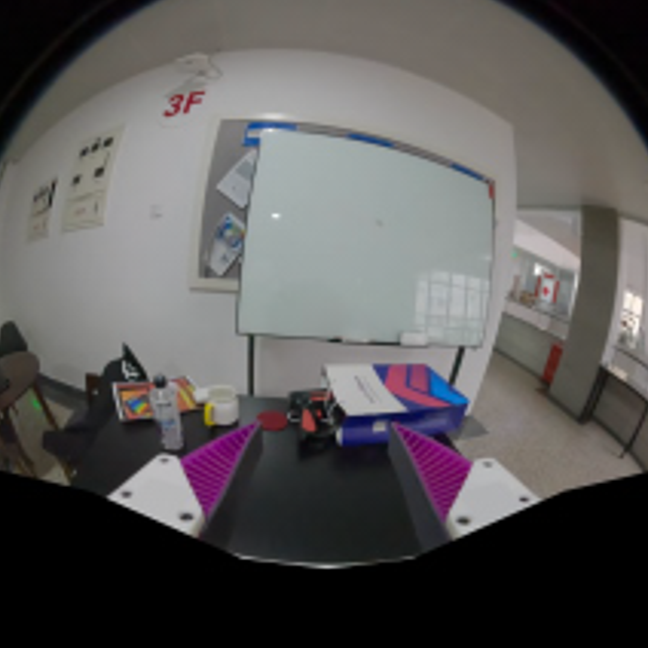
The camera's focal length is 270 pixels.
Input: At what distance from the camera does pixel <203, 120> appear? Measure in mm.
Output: 1094
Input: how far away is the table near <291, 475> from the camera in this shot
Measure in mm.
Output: 522
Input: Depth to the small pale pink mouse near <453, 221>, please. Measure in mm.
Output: Not in frame
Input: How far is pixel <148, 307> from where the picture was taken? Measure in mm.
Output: 1371
